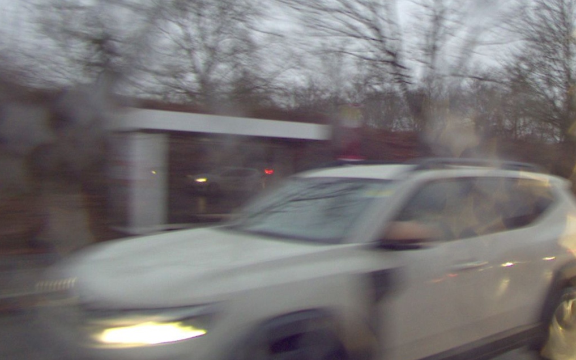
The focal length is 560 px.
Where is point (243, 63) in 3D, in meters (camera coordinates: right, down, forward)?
(-2.86, -7.58, 38.65)

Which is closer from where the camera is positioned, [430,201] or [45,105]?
[430,201]

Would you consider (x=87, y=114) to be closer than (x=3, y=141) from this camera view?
No

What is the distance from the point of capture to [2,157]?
11760mm

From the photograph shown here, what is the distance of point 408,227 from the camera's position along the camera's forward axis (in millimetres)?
3270

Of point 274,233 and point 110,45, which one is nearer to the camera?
point 274,233

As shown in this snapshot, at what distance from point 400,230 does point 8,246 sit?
8.60 meters

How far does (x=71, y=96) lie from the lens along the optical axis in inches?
591

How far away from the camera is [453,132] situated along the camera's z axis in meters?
21.5

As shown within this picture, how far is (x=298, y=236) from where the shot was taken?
338cm

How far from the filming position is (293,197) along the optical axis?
14.8 feet

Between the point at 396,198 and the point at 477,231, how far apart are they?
2.37 feet

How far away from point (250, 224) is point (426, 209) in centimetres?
152

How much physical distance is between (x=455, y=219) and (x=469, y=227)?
11cm

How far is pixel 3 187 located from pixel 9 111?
1.43 metres

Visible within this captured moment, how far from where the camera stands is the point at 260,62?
4085 cm

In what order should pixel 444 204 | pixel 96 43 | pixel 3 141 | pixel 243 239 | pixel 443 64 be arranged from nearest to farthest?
1. pixel 243 239
2. pixel 444 204
3. pixel 3 141
4. pixel 96 43
5. pixel 443 64

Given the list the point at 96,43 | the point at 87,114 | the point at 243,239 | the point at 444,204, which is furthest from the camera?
the point at 87,114

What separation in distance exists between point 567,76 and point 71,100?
75.3ft

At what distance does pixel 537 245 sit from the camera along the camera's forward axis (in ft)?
12.9

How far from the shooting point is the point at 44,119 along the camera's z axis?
1399cm

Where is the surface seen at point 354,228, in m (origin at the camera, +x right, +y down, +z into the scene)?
(0.38, 0.26, 3.13)

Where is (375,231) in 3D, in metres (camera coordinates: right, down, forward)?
(0.52, 0.29, 3.26)
